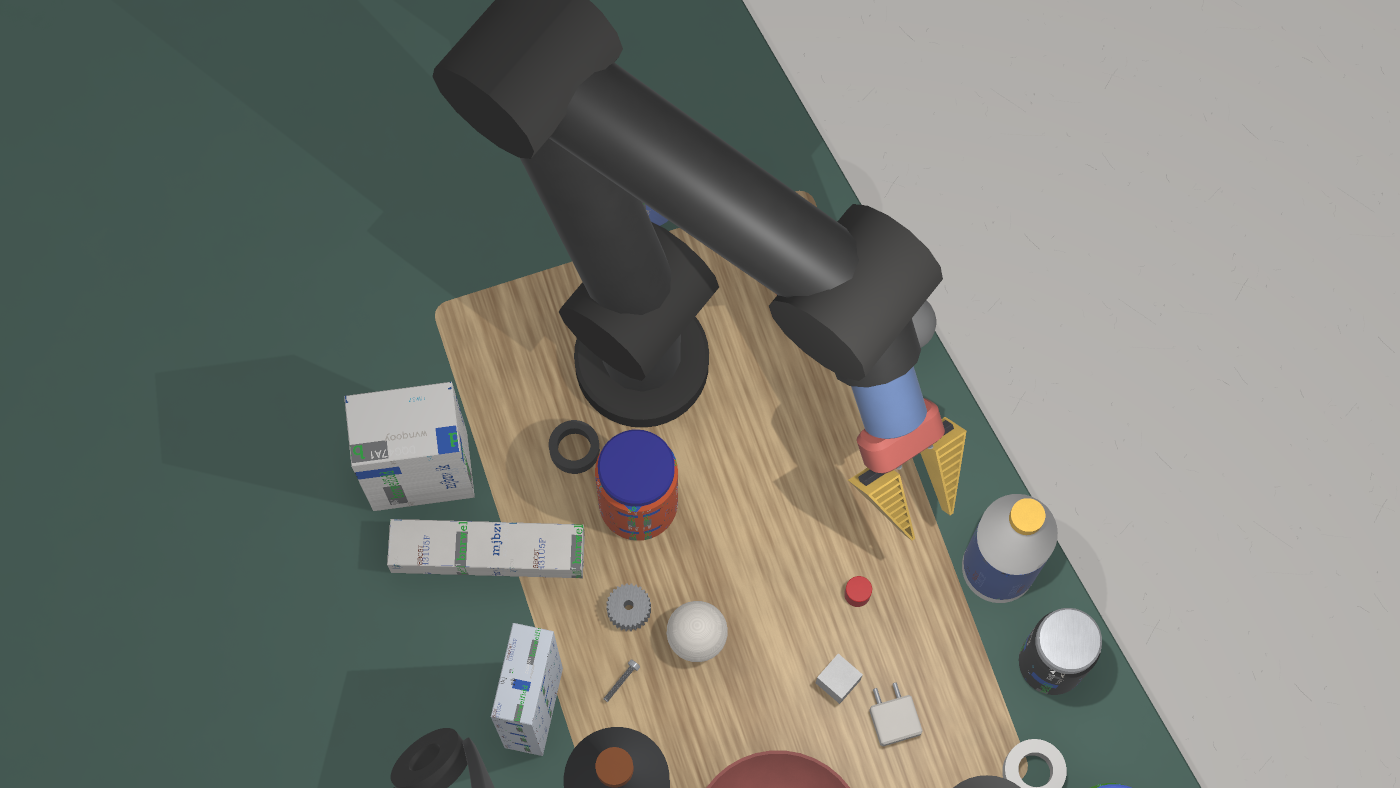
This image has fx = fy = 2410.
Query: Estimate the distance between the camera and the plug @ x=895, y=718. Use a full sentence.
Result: The plug @ x=895, y=718 sits 2.23 meters from the camera.
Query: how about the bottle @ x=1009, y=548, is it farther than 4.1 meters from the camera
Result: no
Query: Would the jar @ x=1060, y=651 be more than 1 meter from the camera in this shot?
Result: yes
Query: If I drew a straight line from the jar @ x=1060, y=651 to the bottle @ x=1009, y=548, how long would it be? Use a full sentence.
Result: From the jar @ x=1060, y=651 to the bottle @ x=1009, y=548 it is 0.11 meters.
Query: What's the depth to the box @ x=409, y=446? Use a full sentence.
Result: The estimated depth of the box @ x=409, y=446 from the camera is 2.15 meters.
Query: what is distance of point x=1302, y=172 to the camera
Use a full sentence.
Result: Seen from the camera, point x=1302, y=172 lies at a depth of 3.16 meters.
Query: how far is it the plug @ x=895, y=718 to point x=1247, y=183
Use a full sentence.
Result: As the crow flies, the plug @ x=895, y=718 to point x=1247, y=183 is 1.21 meters.
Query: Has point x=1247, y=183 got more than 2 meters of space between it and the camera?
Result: yes
